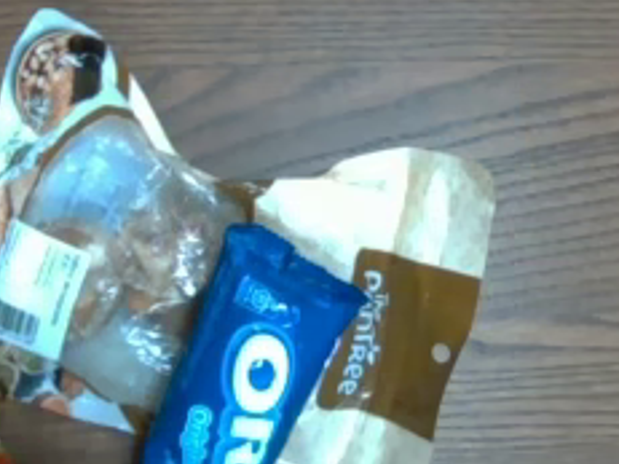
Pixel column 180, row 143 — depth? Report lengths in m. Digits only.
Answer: 0.392
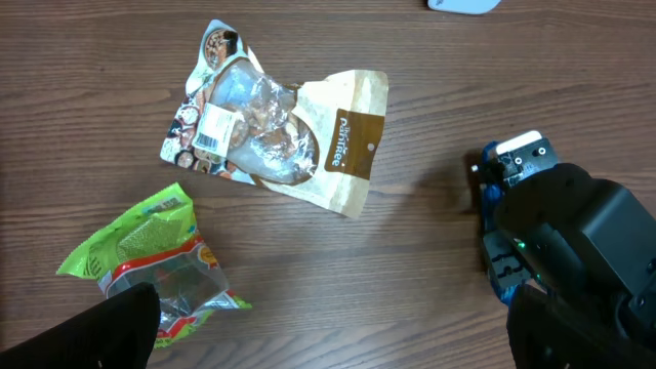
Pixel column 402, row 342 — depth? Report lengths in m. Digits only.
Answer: 0.394
